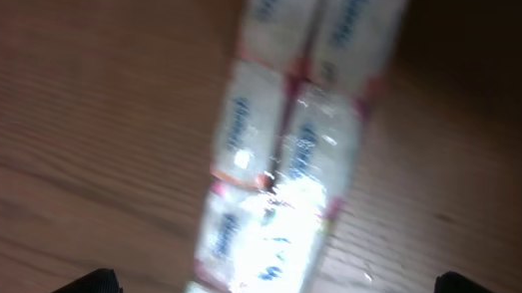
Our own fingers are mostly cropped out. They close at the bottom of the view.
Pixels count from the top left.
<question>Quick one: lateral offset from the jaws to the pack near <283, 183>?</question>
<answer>0.4 centimetres right</answer>
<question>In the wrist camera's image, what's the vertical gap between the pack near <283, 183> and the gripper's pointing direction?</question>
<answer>0.4 centimetres up</answer>
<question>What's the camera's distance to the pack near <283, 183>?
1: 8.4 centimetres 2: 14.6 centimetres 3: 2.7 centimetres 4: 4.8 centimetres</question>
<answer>2</answer>
